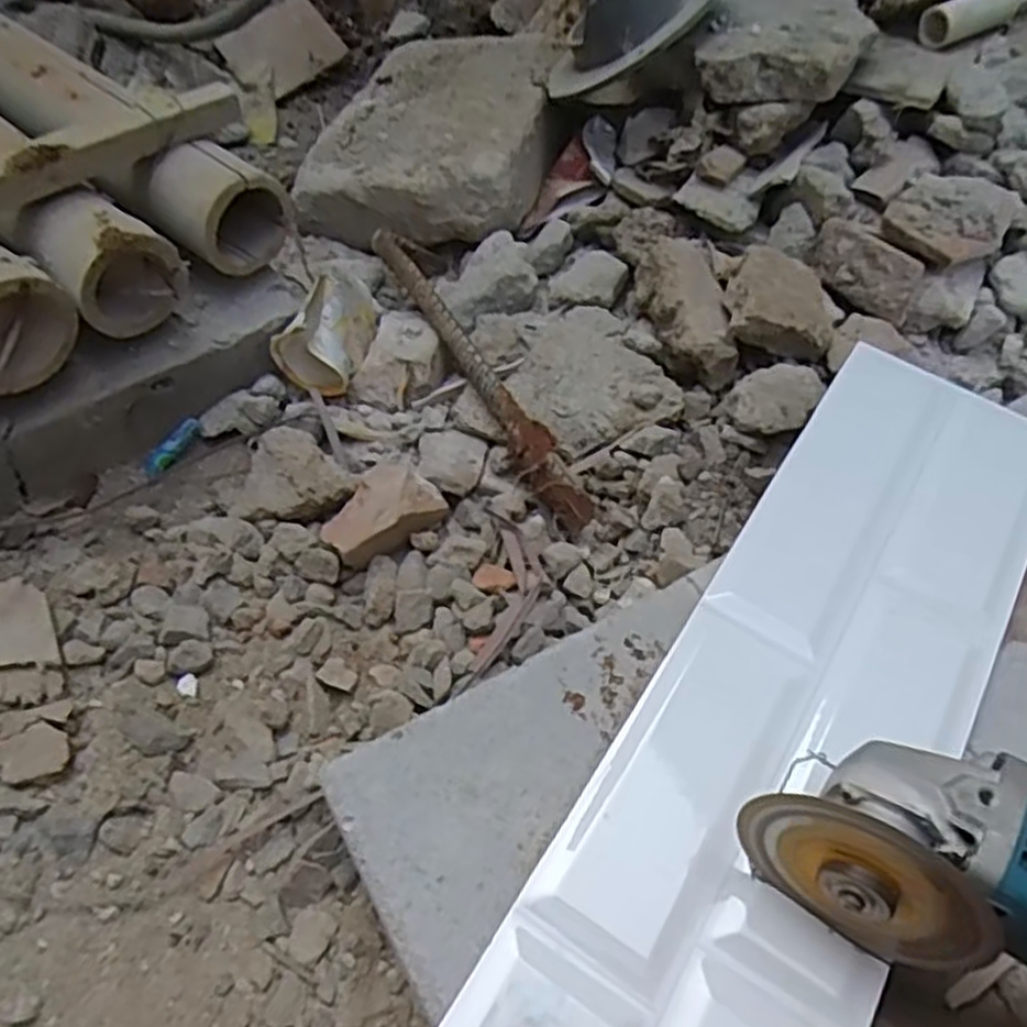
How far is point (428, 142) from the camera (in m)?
0.72
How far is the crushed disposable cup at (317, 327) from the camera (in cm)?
63.8
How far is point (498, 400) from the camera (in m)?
0.61
